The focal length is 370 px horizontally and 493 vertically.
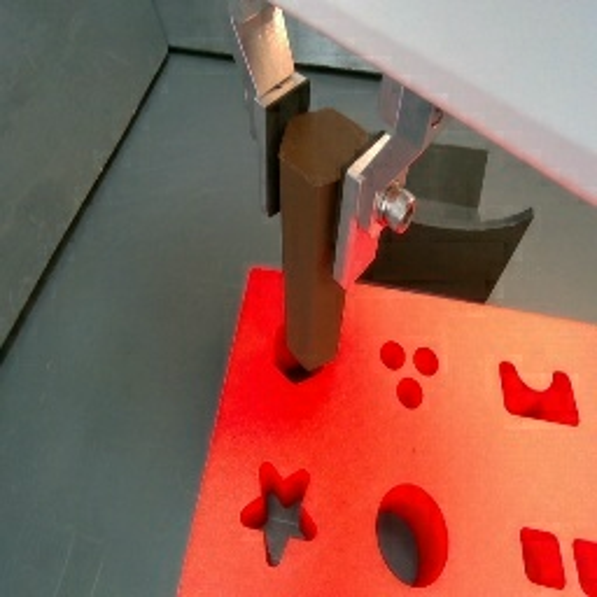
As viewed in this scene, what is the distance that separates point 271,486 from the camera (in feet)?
0.700

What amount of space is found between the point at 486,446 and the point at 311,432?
0.314 feet

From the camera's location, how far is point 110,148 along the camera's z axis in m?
0.380

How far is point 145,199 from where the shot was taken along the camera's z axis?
1.159ft

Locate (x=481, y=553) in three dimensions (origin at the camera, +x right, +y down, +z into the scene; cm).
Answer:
(9.2, 9.2, 17.5)

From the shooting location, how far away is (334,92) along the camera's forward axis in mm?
432

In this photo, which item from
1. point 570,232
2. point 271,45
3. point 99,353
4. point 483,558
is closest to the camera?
point 271,45

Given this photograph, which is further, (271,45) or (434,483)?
(434,483)

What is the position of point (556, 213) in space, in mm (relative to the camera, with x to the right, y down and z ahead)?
(251, -62, 343)

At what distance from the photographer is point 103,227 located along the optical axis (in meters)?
0.337

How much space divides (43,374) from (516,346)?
0.330m

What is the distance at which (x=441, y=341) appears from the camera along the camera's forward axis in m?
0.227

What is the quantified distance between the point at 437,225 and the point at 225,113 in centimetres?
26.5

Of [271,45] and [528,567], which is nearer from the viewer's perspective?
[271,45]

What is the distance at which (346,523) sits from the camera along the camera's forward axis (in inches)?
7.13

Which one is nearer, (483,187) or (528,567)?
(528,567)

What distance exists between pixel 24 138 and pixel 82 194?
0.057m

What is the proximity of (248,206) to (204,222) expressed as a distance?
0.142 ft

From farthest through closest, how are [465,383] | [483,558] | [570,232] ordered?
[570,232] > [465,383] > [483,558]

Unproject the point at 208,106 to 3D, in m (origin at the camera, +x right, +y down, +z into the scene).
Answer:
(-0.096, -0.169, 0.420)

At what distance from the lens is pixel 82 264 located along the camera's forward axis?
31.8 cm

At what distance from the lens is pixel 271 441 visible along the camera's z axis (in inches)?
7.85

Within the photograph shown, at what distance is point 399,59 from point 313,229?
64 mm
